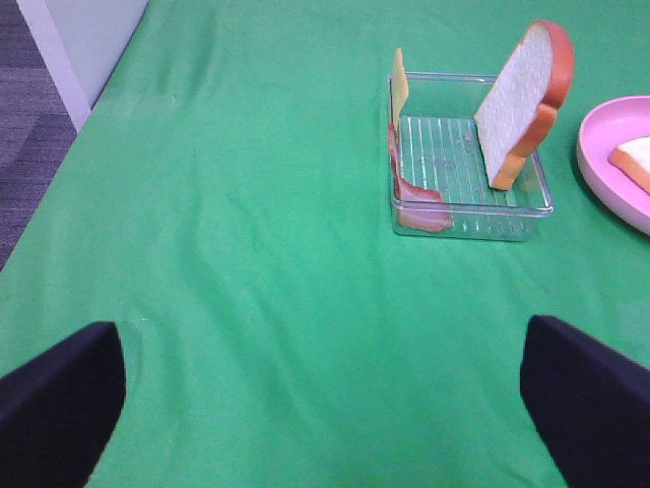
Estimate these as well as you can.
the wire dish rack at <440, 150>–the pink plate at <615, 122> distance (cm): 19.6
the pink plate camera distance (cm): 54.9
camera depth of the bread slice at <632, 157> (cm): 49.9
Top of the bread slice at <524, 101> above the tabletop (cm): 13.6
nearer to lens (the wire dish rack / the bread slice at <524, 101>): bread slice
